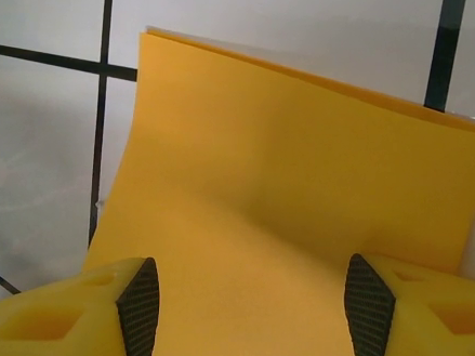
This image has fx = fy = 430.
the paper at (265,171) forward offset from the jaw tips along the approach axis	2cm
